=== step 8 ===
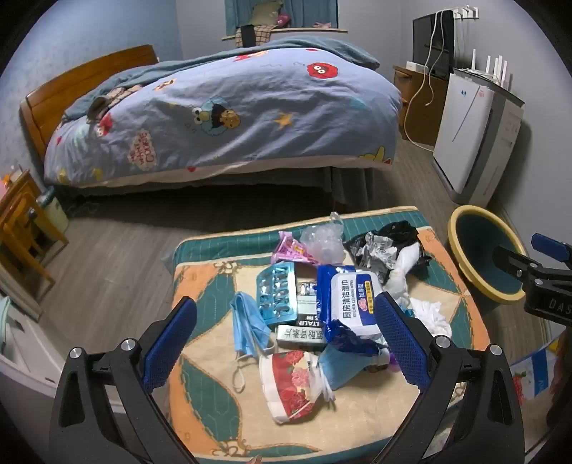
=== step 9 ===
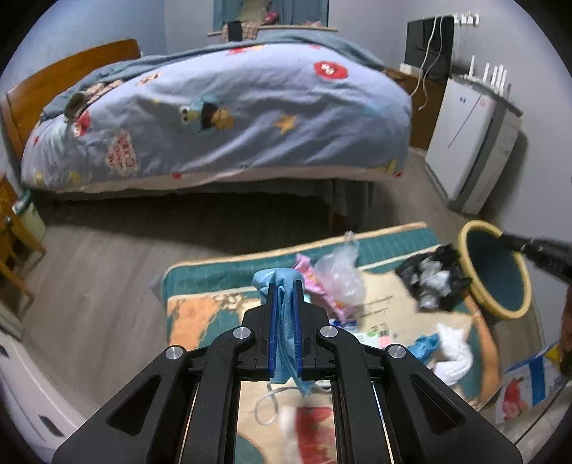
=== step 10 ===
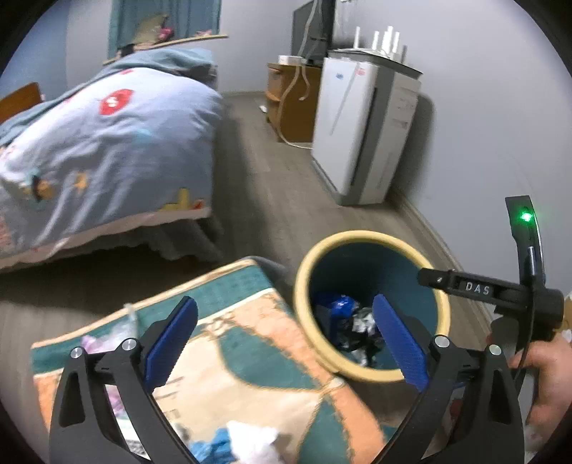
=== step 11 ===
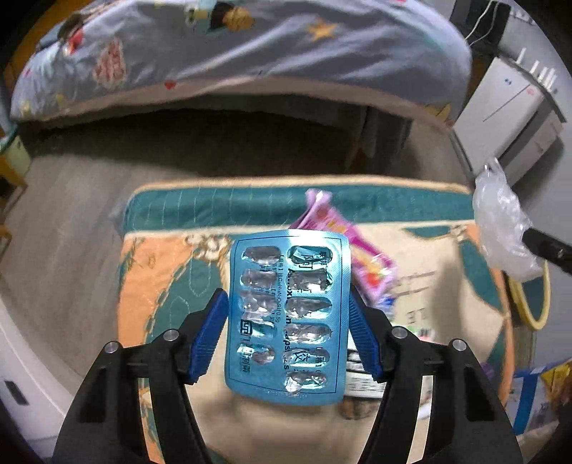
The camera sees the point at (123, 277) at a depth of 0.18 m.
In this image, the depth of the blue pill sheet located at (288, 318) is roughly 0.11 m.
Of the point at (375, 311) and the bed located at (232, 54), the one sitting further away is the bed located at (232, 54).
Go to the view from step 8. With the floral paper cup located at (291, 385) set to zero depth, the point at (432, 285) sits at 0.09 m.
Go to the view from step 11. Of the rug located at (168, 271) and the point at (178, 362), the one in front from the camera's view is the point at (178, 362).
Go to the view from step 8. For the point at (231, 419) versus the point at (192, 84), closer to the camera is the point at (231, 419).
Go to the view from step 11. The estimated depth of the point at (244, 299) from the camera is 0.12 m.
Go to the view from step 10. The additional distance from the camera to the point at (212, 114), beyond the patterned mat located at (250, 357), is 0.08 m.
